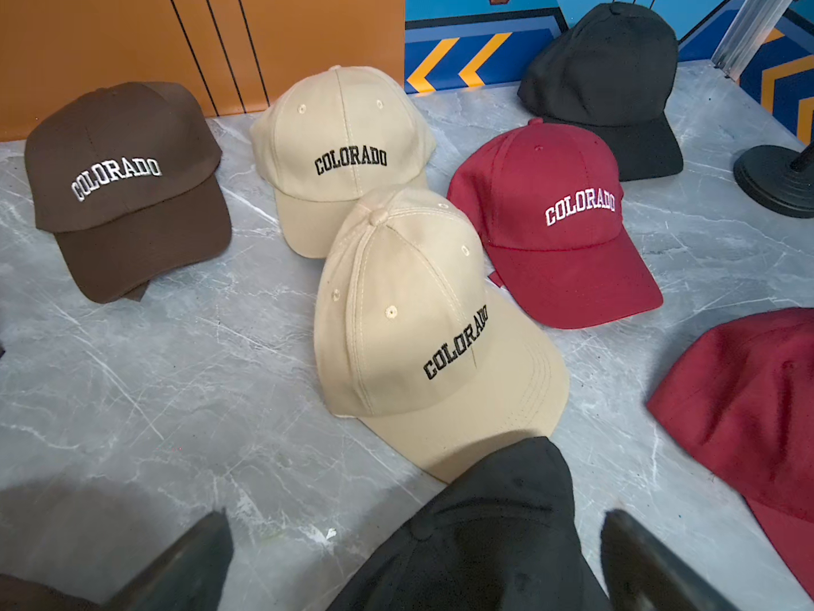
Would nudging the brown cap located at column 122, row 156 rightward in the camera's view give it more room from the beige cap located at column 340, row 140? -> no
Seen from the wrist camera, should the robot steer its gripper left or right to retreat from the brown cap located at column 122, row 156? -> right
